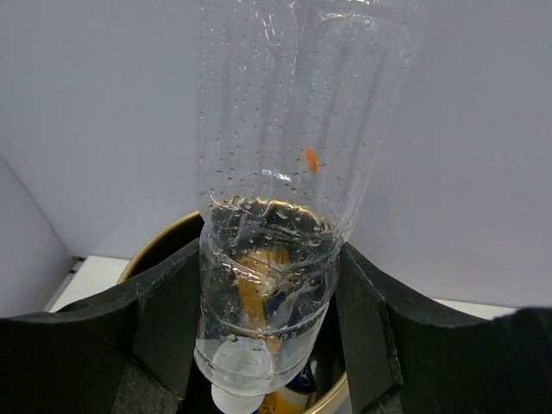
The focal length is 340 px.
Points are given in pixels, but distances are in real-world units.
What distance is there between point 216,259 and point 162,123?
34.1 centimetres

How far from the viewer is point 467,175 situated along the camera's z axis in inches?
15.05

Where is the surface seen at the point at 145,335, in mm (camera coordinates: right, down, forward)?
(-33, 31, 81)

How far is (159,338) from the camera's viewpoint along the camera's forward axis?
0.09 m

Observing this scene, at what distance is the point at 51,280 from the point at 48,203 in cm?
16.3

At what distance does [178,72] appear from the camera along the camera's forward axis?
36.9cm

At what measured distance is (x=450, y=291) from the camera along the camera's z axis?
1.733ft

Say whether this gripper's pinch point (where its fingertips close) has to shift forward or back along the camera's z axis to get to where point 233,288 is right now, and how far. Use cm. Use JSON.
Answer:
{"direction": "back", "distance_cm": 2.1}

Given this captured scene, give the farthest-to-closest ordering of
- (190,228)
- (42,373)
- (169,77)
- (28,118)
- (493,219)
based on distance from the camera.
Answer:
1. (28,118)
2. (493,219)
3. (169,77)
4. (190,228)
5. (42,373)

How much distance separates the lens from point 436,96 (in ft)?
1.08

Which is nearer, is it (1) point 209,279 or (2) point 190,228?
(1) point 209,279

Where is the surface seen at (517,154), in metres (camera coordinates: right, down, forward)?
(0.246, -0.052, 0.353)

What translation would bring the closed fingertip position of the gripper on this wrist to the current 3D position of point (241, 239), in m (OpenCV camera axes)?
(-0.011, -0.005, -0.016)

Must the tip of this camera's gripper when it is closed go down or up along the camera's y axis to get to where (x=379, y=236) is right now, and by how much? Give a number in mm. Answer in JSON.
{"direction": "down", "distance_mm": 26}

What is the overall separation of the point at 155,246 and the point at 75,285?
0.41 metres

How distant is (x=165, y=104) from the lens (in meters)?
0.40

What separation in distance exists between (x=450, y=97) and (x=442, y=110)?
0.01m

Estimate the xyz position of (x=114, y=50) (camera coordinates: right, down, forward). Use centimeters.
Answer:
(-18.5, -16.9, 36.7)

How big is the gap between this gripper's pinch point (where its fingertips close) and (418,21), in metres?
0.26

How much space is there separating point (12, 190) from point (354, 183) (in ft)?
1.83

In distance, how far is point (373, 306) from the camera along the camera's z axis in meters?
0.08

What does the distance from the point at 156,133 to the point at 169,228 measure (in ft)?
0.54

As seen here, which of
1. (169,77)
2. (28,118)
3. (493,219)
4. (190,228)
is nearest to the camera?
(190,228)

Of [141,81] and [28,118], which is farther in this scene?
[28,118]

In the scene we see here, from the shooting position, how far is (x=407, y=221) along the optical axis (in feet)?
1.47

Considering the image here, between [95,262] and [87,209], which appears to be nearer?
[87,209]

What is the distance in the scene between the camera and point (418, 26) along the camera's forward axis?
0.29 m
